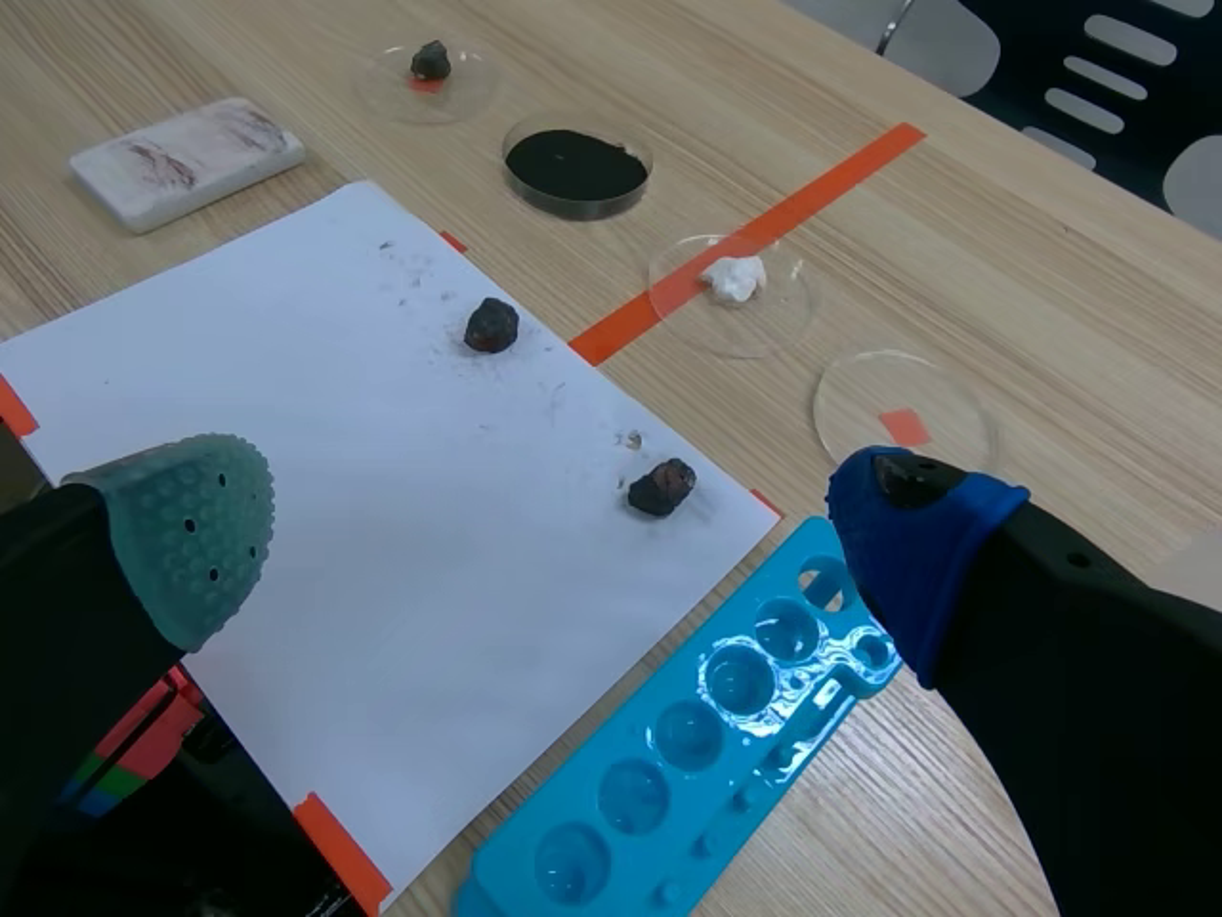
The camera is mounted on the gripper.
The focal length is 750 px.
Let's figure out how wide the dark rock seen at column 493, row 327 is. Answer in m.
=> That'd be about 0.022 m.
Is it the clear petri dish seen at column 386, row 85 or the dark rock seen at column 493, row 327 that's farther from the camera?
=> The clear petri dish is the more distant one.
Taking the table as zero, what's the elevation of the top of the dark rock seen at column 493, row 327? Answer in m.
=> It reaches 0.017 m.
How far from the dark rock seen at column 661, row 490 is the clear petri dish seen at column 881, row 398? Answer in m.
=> The distance is about 0.138 m.
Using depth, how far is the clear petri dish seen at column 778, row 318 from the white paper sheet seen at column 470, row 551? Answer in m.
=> Straight line: 0.205 m.
